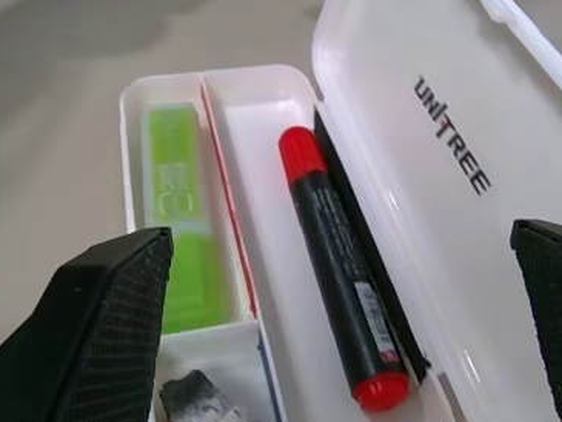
(1) the red marker, width
Solution: The estimated width of the red marker is 1.6 centimetres.
